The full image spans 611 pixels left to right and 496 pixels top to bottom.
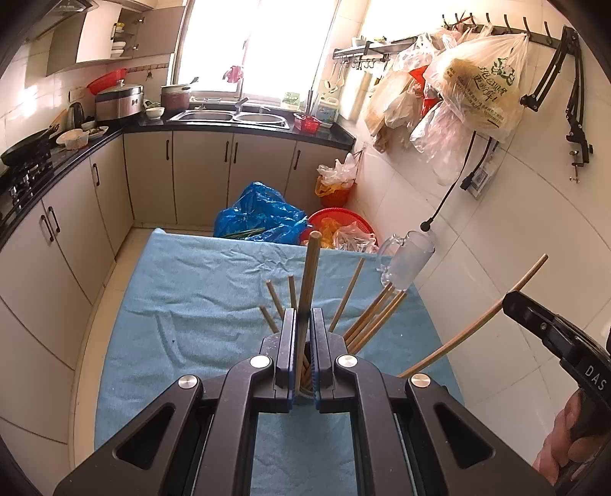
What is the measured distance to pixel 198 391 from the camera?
6.2 cm

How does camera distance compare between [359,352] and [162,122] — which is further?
[162,122]

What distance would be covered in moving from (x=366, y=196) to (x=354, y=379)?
3.858 ft

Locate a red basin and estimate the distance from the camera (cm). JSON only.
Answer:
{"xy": [342, 219], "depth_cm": 101.7}

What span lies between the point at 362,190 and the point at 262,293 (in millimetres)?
921

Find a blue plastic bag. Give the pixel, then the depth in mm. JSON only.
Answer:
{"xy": [260, 214], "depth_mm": 881}

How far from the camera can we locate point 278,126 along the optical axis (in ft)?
4.151

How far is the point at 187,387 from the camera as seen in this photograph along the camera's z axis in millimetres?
62

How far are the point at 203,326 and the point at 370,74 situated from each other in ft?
4.792

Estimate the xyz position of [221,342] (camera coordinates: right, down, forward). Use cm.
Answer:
(-14.2, 15.2, 36.7)

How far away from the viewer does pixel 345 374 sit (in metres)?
0.073

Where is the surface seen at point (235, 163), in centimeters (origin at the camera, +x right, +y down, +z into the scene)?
(-40.9, -53.7, 128.1)

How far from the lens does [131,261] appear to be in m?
1.222

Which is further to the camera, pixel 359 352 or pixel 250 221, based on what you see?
pixel 250 221

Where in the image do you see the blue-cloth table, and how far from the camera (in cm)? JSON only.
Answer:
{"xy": [206, 290], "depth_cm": 43.6}

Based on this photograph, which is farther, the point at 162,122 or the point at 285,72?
the point at 285,72

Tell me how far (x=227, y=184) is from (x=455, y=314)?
136.3 centimetres

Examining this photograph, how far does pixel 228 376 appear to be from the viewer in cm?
7.1

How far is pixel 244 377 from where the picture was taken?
7.1 centimetres

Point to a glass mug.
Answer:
[407, 263]

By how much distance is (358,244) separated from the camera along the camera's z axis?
0.956 meters
